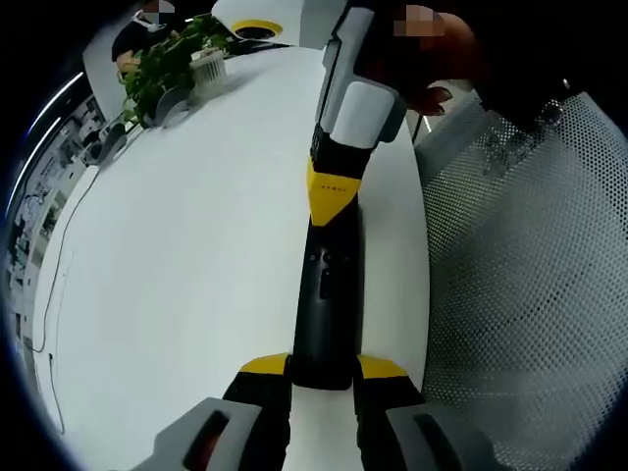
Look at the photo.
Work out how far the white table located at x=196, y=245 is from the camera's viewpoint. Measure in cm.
16.2
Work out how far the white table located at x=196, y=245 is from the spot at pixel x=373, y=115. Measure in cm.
17.0
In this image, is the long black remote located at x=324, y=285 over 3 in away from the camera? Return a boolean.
true
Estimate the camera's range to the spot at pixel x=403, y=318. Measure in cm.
13.3
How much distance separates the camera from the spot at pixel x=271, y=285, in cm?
14.6
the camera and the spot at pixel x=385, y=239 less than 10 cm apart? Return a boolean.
false
